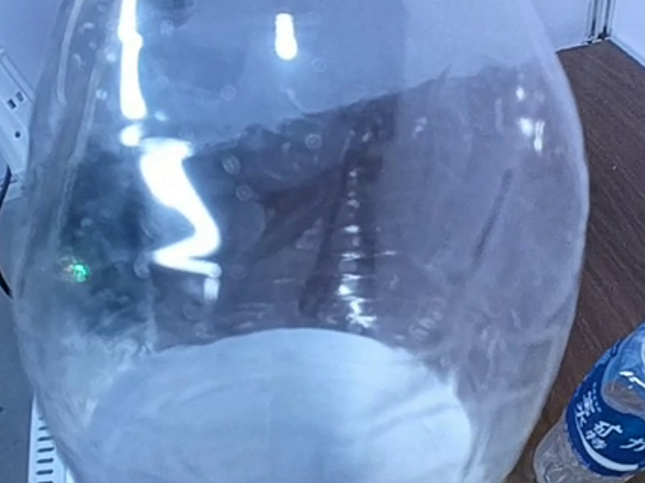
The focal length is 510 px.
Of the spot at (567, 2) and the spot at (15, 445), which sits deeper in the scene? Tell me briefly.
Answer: Farther: the spot at (567, 2)
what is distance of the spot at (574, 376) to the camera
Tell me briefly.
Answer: It's roughly 37.7 cm from the lens.
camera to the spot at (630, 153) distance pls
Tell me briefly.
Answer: It's 51.6 cm away.
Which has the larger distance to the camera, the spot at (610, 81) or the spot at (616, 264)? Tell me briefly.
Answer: That would be the spot at (610, 81).
